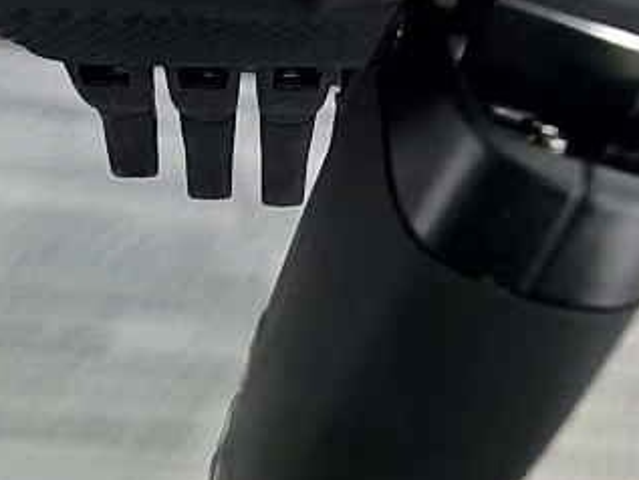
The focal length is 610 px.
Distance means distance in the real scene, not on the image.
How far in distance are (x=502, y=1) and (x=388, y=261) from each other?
0.080 feet

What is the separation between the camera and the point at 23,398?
51.4 cm

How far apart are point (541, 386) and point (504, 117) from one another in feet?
0.089

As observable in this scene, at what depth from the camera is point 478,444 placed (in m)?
0.068

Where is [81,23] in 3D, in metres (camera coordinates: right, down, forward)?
(-0.021, -0.020, 0.052)

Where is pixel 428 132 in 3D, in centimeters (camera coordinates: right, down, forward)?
(0.9, -0.9, 5.2)

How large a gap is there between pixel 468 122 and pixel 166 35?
0.029m

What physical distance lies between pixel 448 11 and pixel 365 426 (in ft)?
0.143

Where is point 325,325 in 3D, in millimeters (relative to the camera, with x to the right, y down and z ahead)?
(0, 9, 66)

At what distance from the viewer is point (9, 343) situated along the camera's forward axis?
1.688ft

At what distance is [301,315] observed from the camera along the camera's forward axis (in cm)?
6.9

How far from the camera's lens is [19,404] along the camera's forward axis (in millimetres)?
513

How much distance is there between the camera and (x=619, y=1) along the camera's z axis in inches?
1.93

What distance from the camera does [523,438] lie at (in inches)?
2.73

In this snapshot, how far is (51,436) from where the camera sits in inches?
20.36

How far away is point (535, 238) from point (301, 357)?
0.096 feet

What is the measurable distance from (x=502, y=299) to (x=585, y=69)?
21 mm

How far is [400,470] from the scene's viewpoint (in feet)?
0.236
